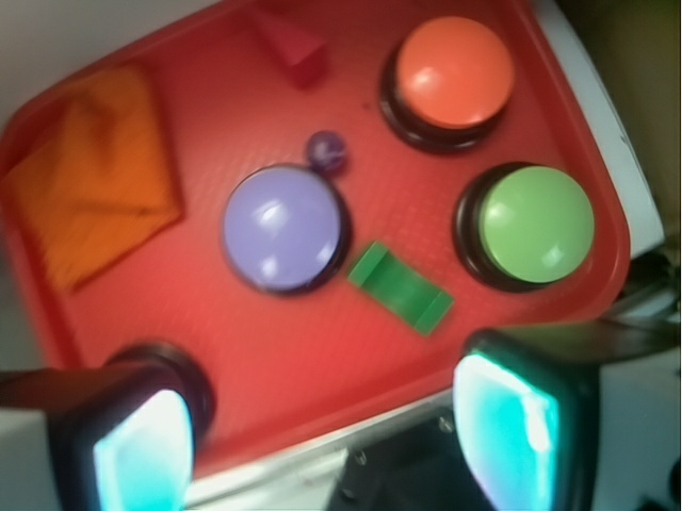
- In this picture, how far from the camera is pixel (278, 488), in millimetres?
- approx. 241 mm
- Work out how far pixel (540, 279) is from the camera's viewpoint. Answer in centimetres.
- approx. 20.7 cm
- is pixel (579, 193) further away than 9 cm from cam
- yes
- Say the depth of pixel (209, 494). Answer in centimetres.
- approx. 24.3 cm
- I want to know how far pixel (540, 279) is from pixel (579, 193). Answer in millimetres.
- approx. 58 mm
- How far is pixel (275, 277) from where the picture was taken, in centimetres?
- approx. 21.3 cm
